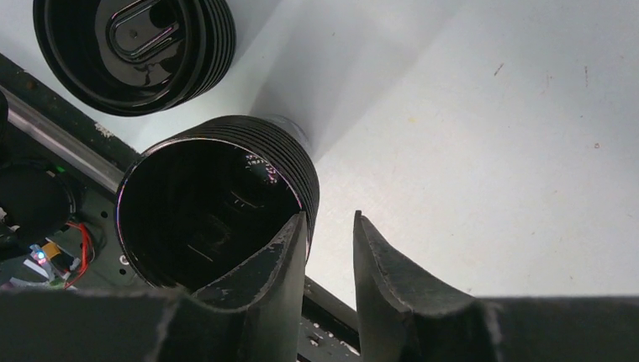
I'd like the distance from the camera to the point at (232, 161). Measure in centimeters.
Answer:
23.1cm
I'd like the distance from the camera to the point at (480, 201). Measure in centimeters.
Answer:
30.3cm
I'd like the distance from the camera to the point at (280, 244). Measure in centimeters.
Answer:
10.9cm
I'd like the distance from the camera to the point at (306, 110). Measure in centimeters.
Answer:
28.8cm
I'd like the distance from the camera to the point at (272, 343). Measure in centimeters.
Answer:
6.8cm
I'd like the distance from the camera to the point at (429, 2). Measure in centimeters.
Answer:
25.7cm
